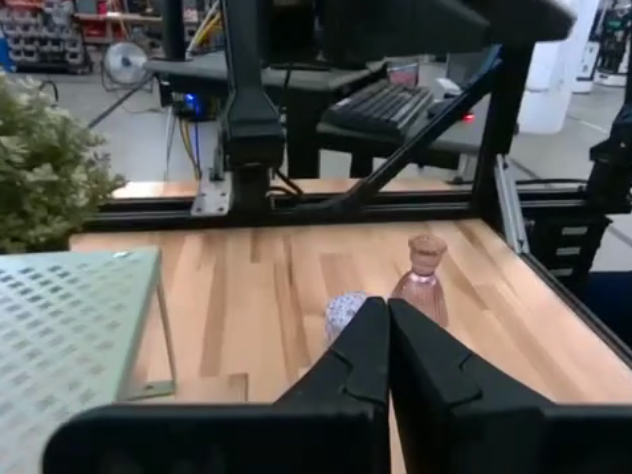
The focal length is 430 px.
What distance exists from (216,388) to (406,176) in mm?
572

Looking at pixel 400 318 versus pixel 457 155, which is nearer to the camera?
pixel 400 318

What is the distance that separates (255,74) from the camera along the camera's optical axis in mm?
562

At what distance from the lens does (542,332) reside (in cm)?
44.0

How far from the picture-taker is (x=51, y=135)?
40.0 centimetres

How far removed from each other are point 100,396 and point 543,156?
11.226 feet

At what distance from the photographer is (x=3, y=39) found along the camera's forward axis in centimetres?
428.3

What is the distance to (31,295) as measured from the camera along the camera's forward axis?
267 mm

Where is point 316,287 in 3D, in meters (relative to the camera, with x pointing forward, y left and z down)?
(0.510, -0.001, 0.060)

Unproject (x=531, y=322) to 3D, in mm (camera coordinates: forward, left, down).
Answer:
(455, -239, 95)

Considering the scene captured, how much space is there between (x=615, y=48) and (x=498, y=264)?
15.717ft

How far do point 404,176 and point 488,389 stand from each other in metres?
0.789

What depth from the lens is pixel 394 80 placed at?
118.9 cm

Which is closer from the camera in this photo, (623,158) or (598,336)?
(598,336)

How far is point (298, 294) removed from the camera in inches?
19.64

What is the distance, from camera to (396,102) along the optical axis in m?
0.968

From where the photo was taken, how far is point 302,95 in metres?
0.902

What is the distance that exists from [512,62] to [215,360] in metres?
0.522

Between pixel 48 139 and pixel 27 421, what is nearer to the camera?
pixel 27 421

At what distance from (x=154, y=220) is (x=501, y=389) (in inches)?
24.32

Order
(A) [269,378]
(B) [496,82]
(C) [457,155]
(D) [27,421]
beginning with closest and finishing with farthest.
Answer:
1. (D) [27,421]
2. (A) [269,378]
3. (B) [496,82]
4. (C) [457,155]

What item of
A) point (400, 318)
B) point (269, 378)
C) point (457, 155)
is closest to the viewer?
point (400, 318)

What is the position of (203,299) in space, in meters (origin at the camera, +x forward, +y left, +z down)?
(0.487, 0.124, 0.070)
